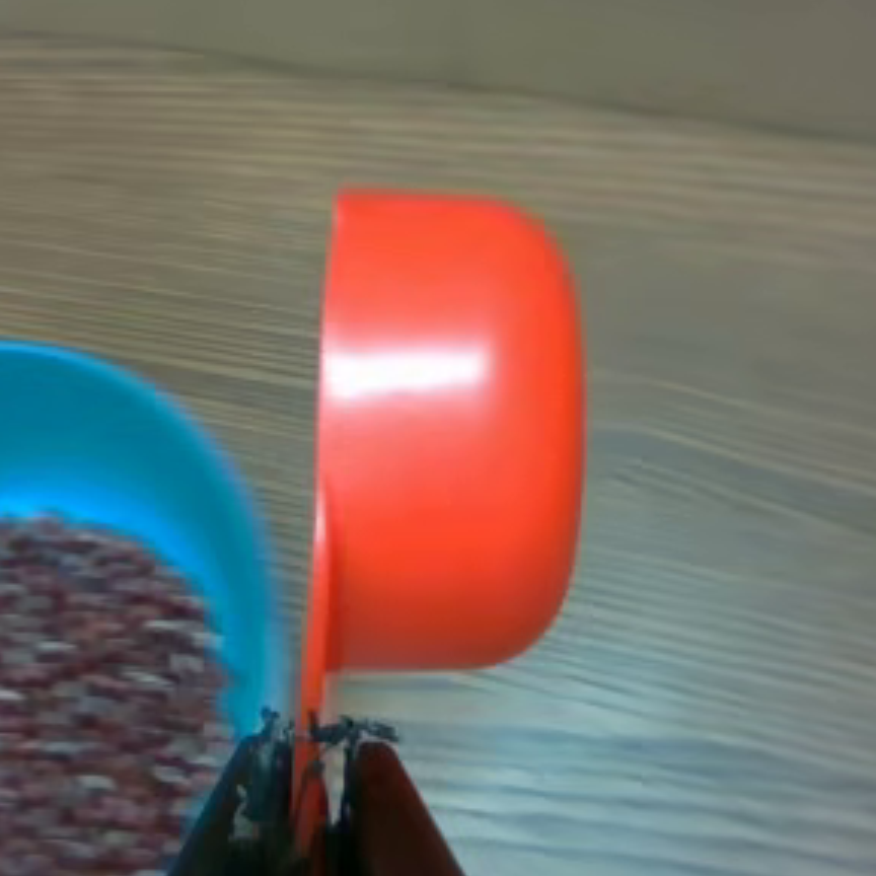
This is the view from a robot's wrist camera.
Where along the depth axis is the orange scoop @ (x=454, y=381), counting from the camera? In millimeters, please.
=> 102 millimeters
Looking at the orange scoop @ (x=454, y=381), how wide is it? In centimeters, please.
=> 2.8 centimeters
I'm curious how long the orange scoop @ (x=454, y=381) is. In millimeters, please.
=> 55 millimeters
